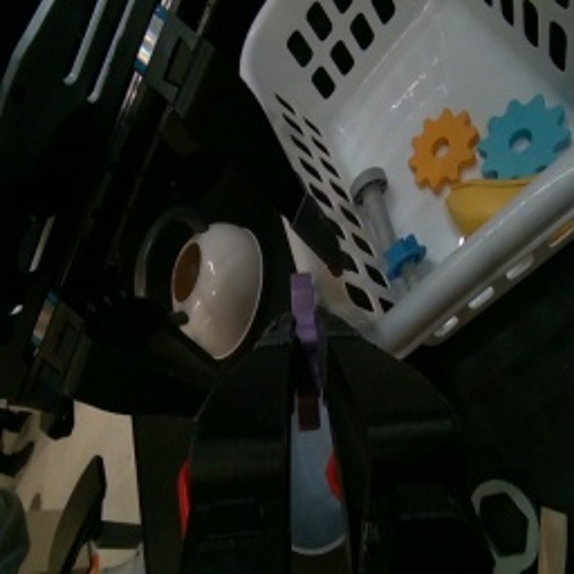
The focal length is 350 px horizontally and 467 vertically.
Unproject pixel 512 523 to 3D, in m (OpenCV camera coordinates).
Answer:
(0.135, 0.106, 0.209)

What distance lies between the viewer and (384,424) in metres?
0.074

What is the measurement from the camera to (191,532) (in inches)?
2.68

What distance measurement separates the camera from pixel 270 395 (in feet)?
0.283

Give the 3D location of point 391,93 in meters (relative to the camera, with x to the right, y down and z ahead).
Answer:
(0.107, -0.150, 0.359)

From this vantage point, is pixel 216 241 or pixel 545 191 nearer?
pixel 545 191

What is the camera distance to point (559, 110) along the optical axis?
239 millimetres

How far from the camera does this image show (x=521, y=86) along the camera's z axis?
0.884ft

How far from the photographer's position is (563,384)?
8.30 inches

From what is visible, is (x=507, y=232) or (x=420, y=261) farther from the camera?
(x=420, y=261)

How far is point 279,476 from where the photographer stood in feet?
0.232

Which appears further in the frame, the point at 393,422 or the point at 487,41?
the point at 487,41

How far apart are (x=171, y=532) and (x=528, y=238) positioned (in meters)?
0.448

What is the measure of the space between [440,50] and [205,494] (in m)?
0.366

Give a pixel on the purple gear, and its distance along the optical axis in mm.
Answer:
[299,317], 135 mm

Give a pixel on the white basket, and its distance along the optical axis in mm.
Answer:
(380, 93), 368 mm

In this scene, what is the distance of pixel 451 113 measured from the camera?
296 millimetres

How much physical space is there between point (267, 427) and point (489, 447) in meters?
0.213

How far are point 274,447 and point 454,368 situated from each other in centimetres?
22.4
